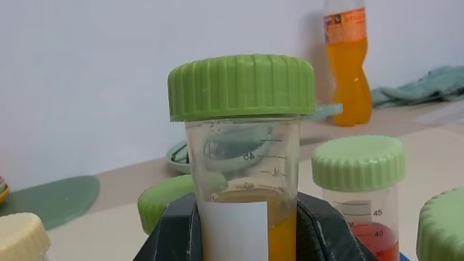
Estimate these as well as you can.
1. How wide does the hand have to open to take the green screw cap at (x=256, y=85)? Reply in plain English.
To grasp the green screw cap at (x=256, y=85), the gripper must open about 1.1cm.
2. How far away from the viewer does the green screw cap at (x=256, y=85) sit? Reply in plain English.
From the lens, the green screw cap at (x=256, y=85) is about 7.0cm away.
